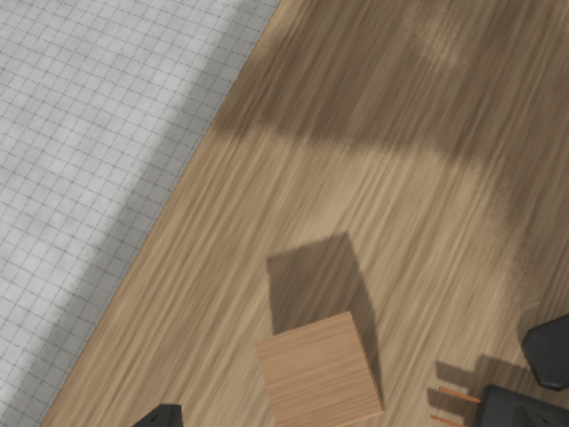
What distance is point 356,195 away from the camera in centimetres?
31.0

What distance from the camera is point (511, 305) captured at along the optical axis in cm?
27.8

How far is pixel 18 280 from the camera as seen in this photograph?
1020 mm

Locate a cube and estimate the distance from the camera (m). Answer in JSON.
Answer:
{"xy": [319, 378], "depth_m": 0.243}

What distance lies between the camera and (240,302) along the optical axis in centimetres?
30.3

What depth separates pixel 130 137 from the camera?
1068mm

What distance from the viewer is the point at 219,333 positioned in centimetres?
30.0

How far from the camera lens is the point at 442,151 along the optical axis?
30.9 centimetres

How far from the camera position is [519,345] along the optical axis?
27.1 cm

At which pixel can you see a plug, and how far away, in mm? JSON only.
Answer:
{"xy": [497, 422], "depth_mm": 248}
